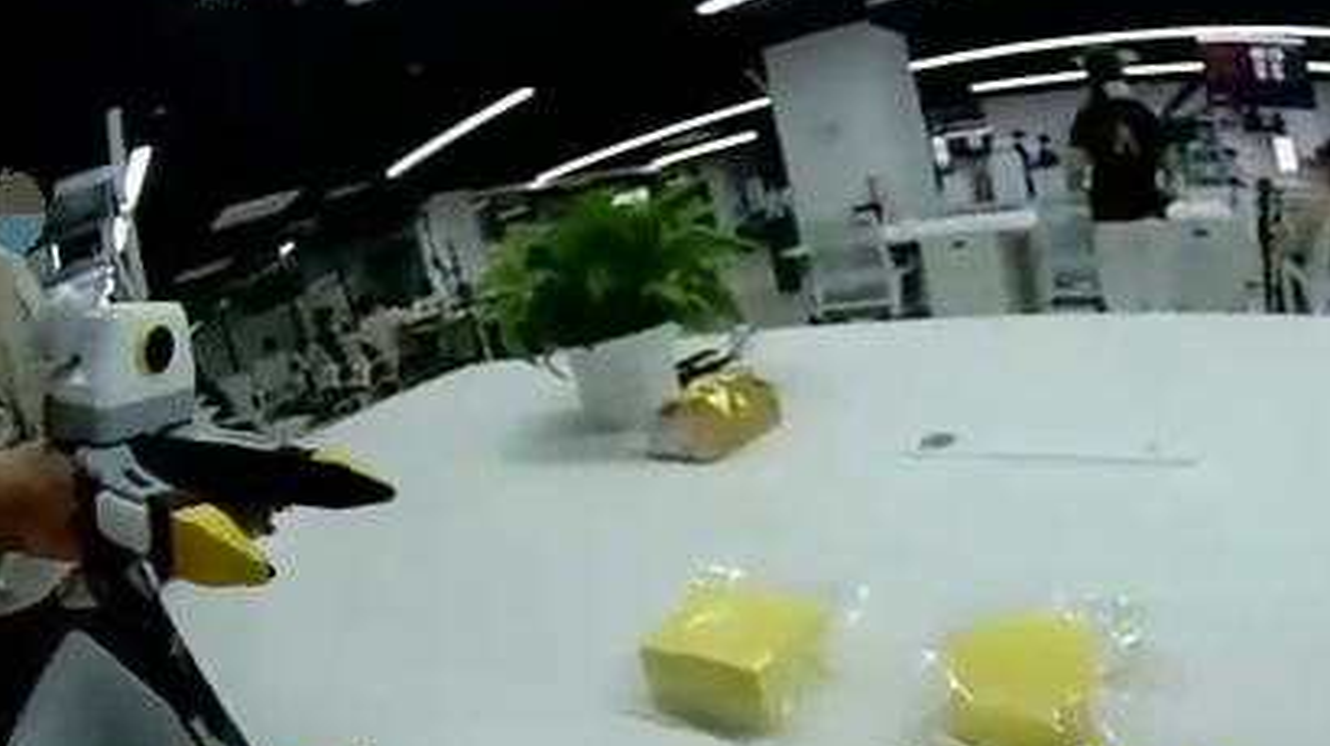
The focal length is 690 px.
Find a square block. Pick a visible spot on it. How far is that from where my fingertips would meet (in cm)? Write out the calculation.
Where the fingertips would meet: at (775, 745), depth ≈ 12.8 cm
Square block: at (728, 653), depth ≈ 34.9 cm
Forward = object depth − fingertip depth = 34.9 − 12.8 = 22.1 cm
Right of the fingertips ≈ -0.6 cm
Down from the fingertips ≈ 4.3 cm
Straight-line distance = √(forward² + right² + down²) = √(22.1² + (-0.6)² + 4.3²) = 22.5 cm
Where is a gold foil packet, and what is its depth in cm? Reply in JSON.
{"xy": [718, 410], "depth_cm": 74.7}
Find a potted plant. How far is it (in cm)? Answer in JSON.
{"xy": [608, 277], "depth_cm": 80.2}
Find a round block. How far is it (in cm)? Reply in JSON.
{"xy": [1020, 685], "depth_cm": 27.7}
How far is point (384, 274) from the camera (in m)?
5.24
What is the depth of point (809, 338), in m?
1.27
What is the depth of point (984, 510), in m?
0.51
